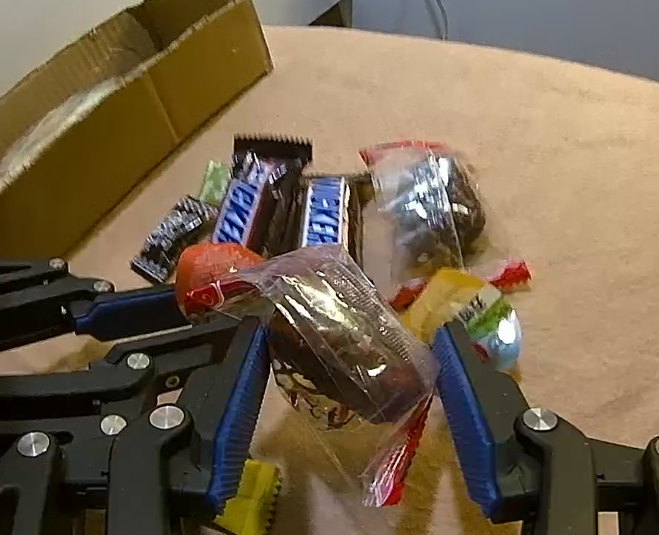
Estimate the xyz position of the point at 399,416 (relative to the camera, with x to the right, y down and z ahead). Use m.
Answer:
(0.016, 0.035, 0.101)

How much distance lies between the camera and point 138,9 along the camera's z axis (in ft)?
1.16

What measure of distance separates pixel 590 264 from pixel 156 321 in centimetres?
17.4

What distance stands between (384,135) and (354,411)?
0.573 feet

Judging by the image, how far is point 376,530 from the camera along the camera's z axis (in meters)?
0.13

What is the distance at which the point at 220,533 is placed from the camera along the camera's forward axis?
138 millimetres

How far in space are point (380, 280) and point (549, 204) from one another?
3.32 inches

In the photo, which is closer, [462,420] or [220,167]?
[462,420]

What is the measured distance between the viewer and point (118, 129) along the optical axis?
236 mm

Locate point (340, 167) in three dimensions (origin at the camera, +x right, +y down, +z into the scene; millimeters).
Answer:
(6, -51, 233)

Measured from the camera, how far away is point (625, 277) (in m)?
0.16

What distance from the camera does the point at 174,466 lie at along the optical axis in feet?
0.23

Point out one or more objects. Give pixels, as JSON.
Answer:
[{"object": "crinkly clear-wrapped brown snack", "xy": [345, 348]}]

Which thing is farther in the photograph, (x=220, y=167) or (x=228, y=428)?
(x=220, y=167)

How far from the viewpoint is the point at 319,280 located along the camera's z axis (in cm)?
11.5

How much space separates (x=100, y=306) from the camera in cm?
15.1

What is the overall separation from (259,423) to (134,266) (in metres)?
0.11

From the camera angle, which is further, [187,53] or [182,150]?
[182,150]
